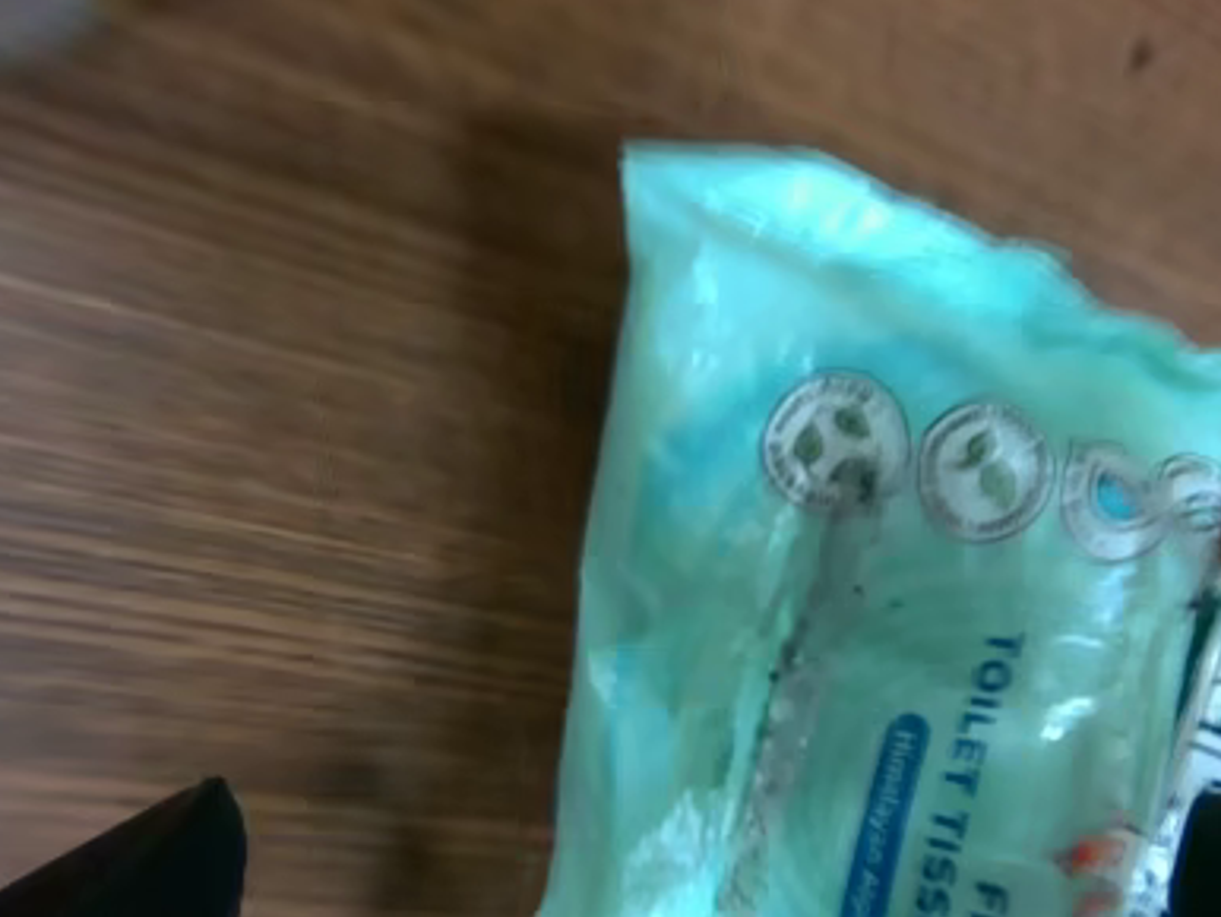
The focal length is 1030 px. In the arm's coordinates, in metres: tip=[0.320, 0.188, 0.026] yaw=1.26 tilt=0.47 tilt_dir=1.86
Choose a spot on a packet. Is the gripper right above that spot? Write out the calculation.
Packet: pixel (918, 456)
Where the gripper would land: (672, 797)
Gap right in the image ≈ 0.025 m
Gap up in the image ≈ 0.033 m
Image right, in the arm's axes = (cos(yaw), sin(yaw)) = (cos(1.26), sin(1.26)) = (0.306, 0.952)
Image up, in the arm's axes = (-sin(yaw), cos(yaw)) = (-0.952, 0.306)
Move = gap right * image right + gap up * image up = 0.025 * (0.306, 0.952) + 0.033 * (-0.952, 0.306) = (-0.024, 0.034) m
New position = tip + move = (0.320, 0.188) + (-0.024, 0.034) = (0.296, 0.222) m
Length of the move = sqrt((-0.024)^2 + 0.034^2) = 0.042 m
Lined up (within 0.02 m)? 0.042 >= 0.02, so no
